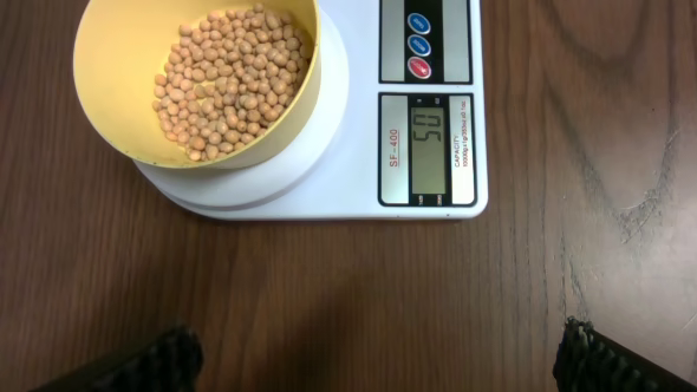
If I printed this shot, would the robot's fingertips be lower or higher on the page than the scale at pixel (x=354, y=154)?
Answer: The robot's fingertips are lower in the shot.
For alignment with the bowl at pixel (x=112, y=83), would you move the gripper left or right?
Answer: I'm going with left.
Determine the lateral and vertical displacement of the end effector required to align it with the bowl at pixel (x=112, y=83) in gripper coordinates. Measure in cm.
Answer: Go 13.4 centimeters left and 4.7 centimeters up.
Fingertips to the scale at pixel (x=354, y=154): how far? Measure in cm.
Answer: That's about 14.0 centimeters.
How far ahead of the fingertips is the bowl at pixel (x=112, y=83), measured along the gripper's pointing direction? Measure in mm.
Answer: Estimated 128 millimeters.
